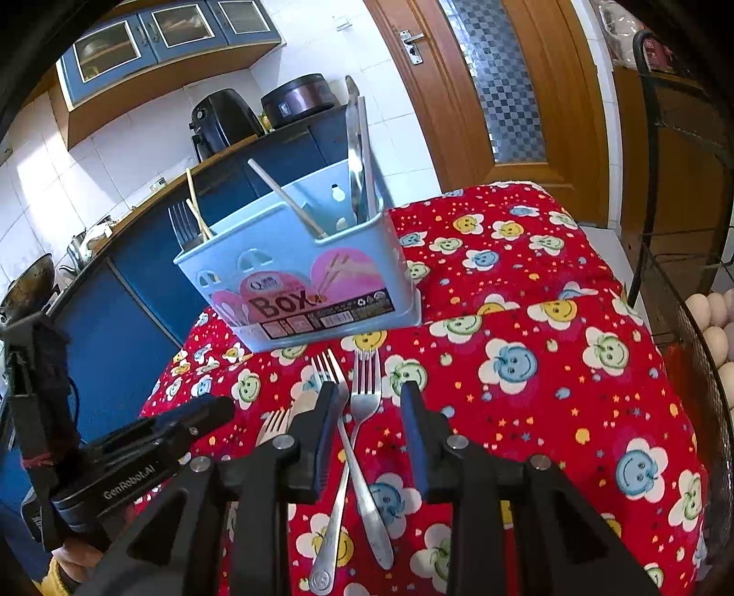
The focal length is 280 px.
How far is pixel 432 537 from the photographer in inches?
4.40

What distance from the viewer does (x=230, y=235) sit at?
0.181 m

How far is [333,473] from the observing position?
0.164m

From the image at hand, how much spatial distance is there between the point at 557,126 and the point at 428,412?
4.355 ft

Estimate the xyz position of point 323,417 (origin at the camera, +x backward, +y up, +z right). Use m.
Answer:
(-0.092, -0.034, -0.015)

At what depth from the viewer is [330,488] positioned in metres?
0.156

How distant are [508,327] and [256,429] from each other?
213 millimetres

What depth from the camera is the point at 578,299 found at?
0.167m

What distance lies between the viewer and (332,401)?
0.105 meters

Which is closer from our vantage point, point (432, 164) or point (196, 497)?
point (196, 497)

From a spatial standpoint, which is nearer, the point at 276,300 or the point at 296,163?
the point at 276,300

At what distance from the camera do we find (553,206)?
0.274 metres

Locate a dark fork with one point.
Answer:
(182, 227)

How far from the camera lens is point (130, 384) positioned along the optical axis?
0.480 metres

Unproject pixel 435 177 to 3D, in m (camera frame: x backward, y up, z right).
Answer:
(-1.265, 0.710, 0.338)

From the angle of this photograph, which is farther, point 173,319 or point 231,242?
point 173,319

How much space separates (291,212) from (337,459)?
16.5 cm

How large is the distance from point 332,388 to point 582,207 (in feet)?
4.740
